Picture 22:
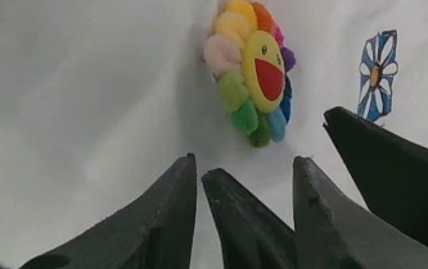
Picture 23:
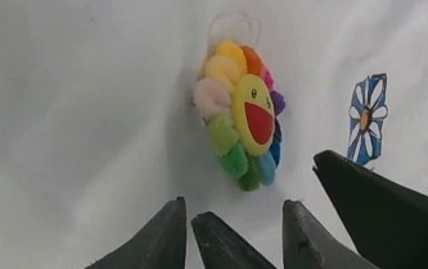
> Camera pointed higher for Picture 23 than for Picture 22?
yes
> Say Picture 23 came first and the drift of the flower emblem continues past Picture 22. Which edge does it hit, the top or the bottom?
the top
